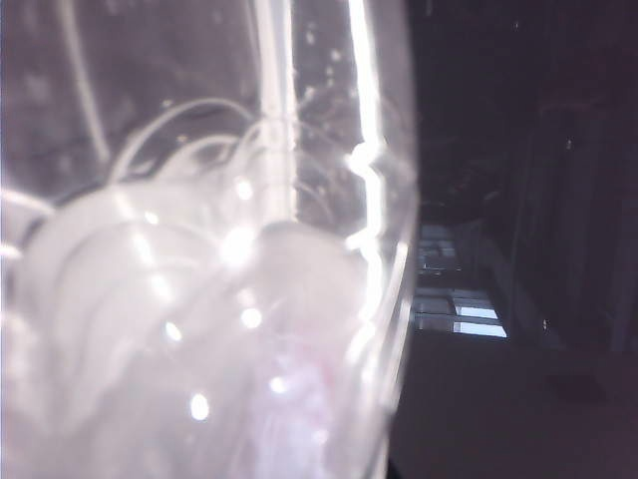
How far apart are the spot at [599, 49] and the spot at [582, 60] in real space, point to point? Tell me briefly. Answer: The distance of the spot at [599, 49] from the spot at [582, 60] is about 0.6 inches.
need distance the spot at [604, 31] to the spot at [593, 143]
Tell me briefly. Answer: Straight-line distance, the spot at [604, 31] to the spot at [593, 143]: 3.6 inches.
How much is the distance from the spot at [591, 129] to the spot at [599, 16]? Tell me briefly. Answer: The straight-line distance between the spot at [591, 129] and the spot at [599, 16] is 3.6 inches.
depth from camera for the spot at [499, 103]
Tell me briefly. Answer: The z-distance from the camera to the spot at [499, 103] is 15.8 inches.
